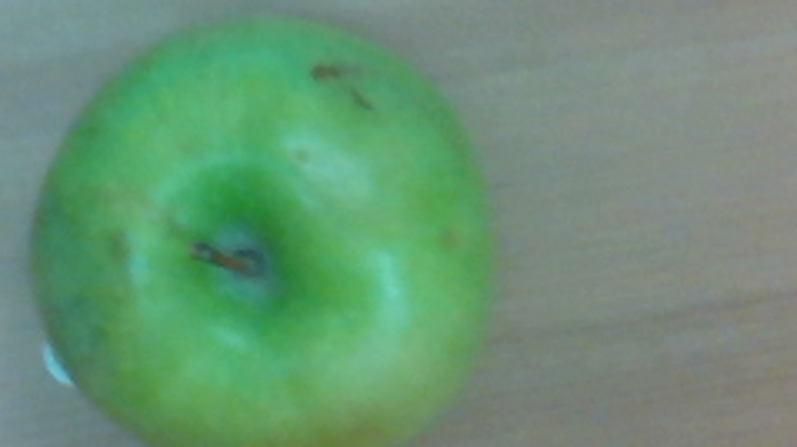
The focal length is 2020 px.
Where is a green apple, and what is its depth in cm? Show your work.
Location: (261, 245)
Opposite edges: (35, 248), (491, 248)
Span in the image = 491 - 35 = 456 px
Physical span ≈ 6.9 cm
Distance from the camera = focal length × physical span / span in the image = 2020 × 6.9 / 456 = 30.6 cm
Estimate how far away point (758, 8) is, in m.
0.361
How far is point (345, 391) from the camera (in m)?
0.292
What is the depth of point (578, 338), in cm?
35.3
